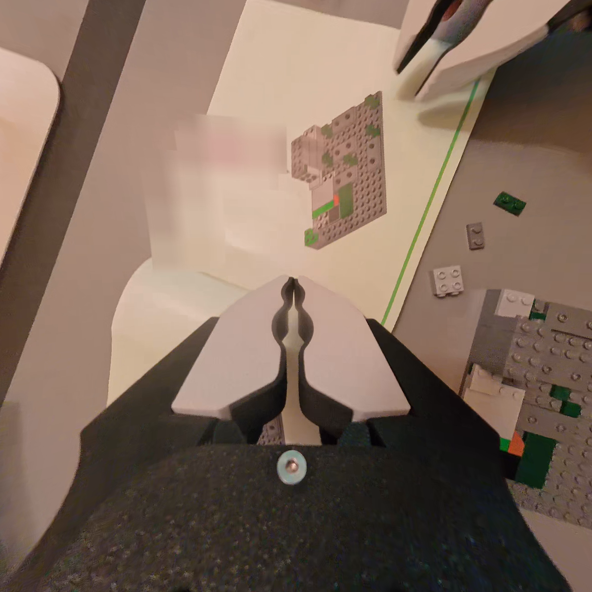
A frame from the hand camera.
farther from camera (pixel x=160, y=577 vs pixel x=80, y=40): Pixel x=80, y=40.
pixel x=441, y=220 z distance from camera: 6.5 inches.
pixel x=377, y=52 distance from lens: 6.7 inches.
